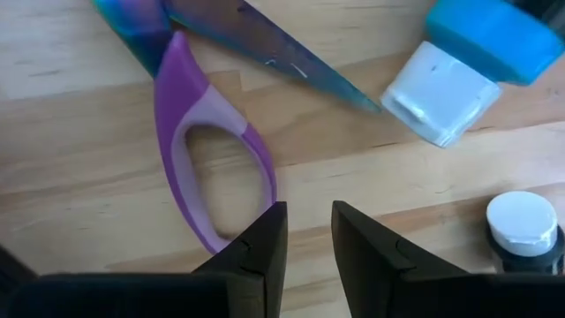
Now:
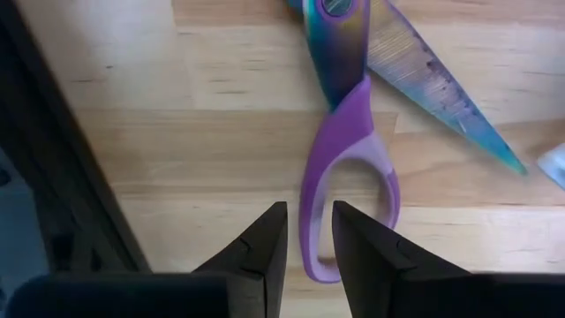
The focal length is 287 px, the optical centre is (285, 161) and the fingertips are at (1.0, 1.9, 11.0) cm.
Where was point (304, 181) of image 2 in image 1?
[162, 157]
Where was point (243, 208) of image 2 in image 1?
[123, 200]
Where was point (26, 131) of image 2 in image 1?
out of view
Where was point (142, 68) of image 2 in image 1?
out of view
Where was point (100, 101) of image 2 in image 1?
out of view
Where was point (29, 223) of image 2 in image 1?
out of view
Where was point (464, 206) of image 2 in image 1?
[344, 154]
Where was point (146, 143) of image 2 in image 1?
out of view
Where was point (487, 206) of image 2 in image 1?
[365, 150]
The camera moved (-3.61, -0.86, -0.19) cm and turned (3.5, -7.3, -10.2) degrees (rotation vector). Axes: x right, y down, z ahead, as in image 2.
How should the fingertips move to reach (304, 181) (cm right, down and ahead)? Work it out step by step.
In image 1: (162, 157)
Lens distortion: small
Without the rotation = (162, 157) rotated by (-3.5, 7.3, 10.2) degrees = (204, 157)
Disparity in x = 204 - 304 = -100 px
Pixels from centre = 204 - 285 = -81 px
Depth = (focal length * move right - pixels from centre * move ahead) / disparity = (287 * (-3.61) - (-81) * (-0.19)) / (-100) = (-1036.07 - 15.39) / (-100) = -1051.46 / (-100) = 10.5 cm
Right of the camera = (x - centre x) * depth / focal length = (304 - 285) * 10.5 / 287 = 0.7 cm
Down from the camera = (y - centre y) * depth / focal length = (181 - 161) * 10.5 / 287 = 0.7 cm
Offset = (right, down, depth) - fingertips = (0.7, 0.7, 10.5) - (1.0, 1.9, 11.0) = (-0.3, -1.2, -0.5) cm
Between the fingers? maybe
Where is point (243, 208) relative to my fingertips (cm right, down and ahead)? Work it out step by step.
In image 1: (123, 200)
Lens distortion: small
Without the rotation = (123, 200) rotated by (-3.5, 7.3, 10.2) degrees = (162, 190)
Disparity in x = 162 - 243 = -81 px
Pixels from centre = 162 - 285 = -123 px
Depth = (focal length * move right - pixels from centre * move ahead) / disparity = (287 * (-3.61) - (-123) * (-0.19)) / (-81) = (-1036.07 - 23.37) / (-81) = -1059.44 / (-81) = 13.1 cm
Right of the camera = (x - centre x) * depth / focal length = (243 - 285) * 13.1 / 287 = -1.9 cm
Down from the camera = (y - centre y) * depth / focal length = (208 - 161) * 13.1 / 287 = 2.1 cm
Offset = (right, down, depth) - fingertips = (-1.9, 2.1, 13.1) - (1.0, 1.9, 11.0) = (-2.9, 0.2, 2.1) cm
Between the fingers? no
